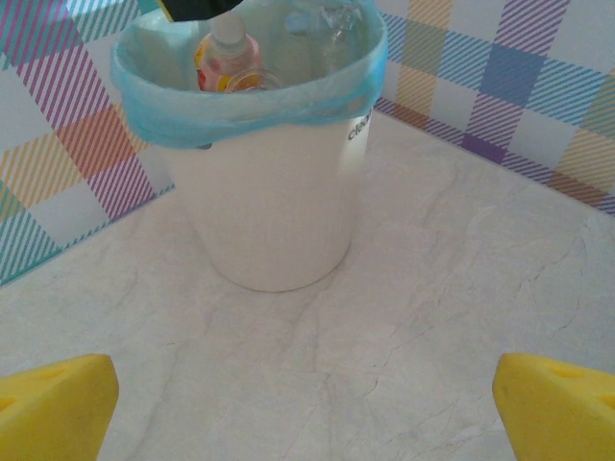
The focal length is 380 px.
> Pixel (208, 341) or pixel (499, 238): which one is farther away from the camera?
pixel (499, 238)
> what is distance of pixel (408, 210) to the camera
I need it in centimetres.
60.1
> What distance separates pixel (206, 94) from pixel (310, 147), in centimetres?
9.6
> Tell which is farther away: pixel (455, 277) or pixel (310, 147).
pixel (455, 277)
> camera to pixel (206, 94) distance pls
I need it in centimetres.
27.9
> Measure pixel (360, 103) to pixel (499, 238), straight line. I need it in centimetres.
35.9
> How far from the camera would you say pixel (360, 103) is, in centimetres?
31.6
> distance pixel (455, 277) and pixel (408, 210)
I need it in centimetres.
13.6
